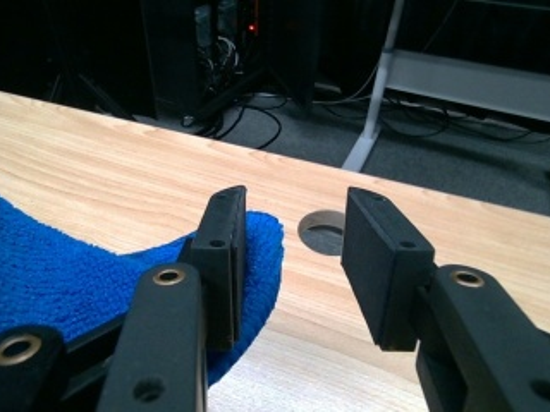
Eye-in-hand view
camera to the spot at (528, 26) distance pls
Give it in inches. around 57.6 inches
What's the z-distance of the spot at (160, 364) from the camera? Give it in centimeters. around 4.9 centimeters
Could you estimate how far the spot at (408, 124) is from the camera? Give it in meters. around 1.739 meters
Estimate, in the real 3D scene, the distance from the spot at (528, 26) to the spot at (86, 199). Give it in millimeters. around 1765 millimeters
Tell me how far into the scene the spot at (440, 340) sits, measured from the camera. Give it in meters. around 0.068 meters
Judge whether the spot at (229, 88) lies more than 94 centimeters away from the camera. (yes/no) yes
